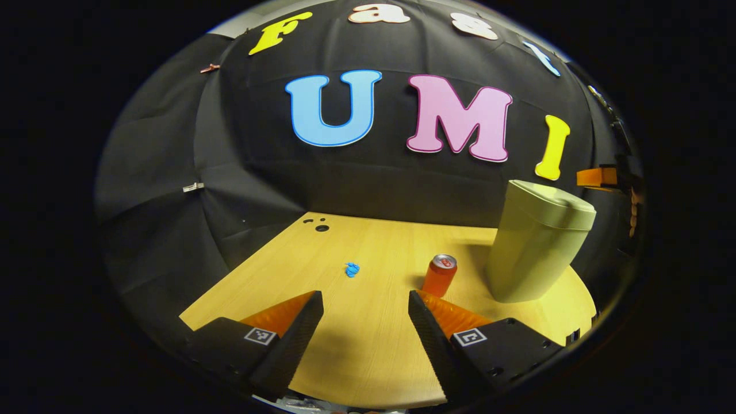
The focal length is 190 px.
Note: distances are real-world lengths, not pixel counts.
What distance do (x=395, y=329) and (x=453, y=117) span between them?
670 mm

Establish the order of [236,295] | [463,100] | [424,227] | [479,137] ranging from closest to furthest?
1. [236,295]
2. [463,100]
3. [479,137]
4. [424,227]

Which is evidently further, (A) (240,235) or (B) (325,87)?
(A) (240,235)

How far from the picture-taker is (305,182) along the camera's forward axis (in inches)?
27.41

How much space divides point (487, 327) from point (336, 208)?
2.346 ft

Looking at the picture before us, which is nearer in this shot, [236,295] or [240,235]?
[236,295]

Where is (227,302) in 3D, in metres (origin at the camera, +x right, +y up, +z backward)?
(-0.337, -0.241, -0.299)

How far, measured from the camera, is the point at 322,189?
0.70 m

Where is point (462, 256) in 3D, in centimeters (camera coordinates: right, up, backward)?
(30.5, -15.4, -52.2)

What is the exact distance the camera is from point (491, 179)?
54.0 centimetres

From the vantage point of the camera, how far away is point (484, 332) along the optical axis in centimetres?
6.4

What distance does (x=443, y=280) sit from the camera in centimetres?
35.0

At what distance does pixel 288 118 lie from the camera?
0.55m

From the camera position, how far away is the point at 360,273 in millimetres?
470

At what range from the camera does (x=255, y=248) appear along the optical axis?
769mm

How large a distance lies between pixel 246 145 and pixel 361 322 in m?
0.84

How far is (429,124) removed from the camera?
1.634 ft

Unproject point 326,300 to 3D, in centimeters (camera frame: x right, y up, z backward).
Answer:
(-9.2, -22.0, -36.7)

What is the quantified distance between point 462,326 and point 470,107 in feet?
2.12

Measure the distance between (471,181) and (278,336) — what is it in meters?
0.68

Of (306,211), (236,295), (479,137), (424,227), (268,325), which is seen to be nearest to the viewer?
(268,325)

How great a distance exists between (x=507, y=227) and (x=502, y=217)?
0.05 m

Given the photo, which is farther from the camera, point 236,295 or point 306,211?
point 306,211
